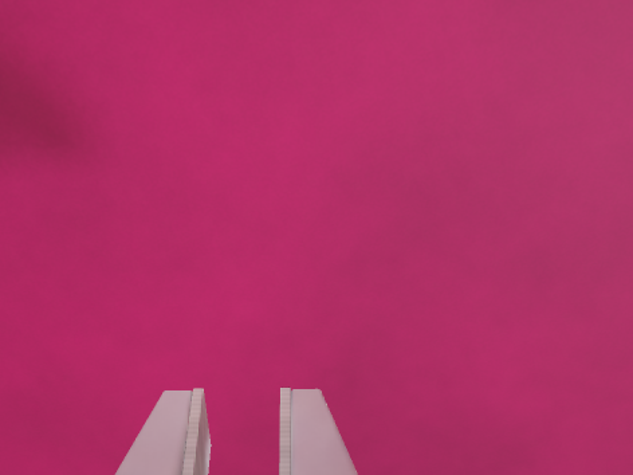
Q: how far away is pixel (514,270) from pixel (311,180)
1. 13.7 centimeters
2. 29.6 centimeters
3. 63.8 centimeters
4. 6.4 centimeters
A: 4.
Q: what is distance of pixel (140,411) to the camera
1. 15.6 centimeters
2. 23.7 centimeters
A: 2.
Q: Can you tell how far pixel (197,154) is from the camera?
1. 17.9 centimeters
2. 10.7 centimeters
A: 1.
Q: Please give distance of pixel (600,438) from pixel (140,411).
1. 15.5 centimeters
2. 31.9 centimeters
3. 7.6 centimeters
4. 3.7 centimeters
A: 1.
Q: Is pixel (311,180) set back farther from the camera than pixel (600,438)?
1. No
2. Yes
A: 1.
Q: How far off is pixel (101,141) from whoever took this picture?
1. 37.9 centimeters
2. 17.6 centimeters
A: 2.
Q: distance from pixel (594,218) to pixel (197,154)?
1. 5.3 centimeters
2. 10.3 centimeters
A: 2.
Q: Along the viewing direction, how far away is pixel (514,270)?
1. 12.8 centimeters
2. 20.5 centimeters
A: 2.
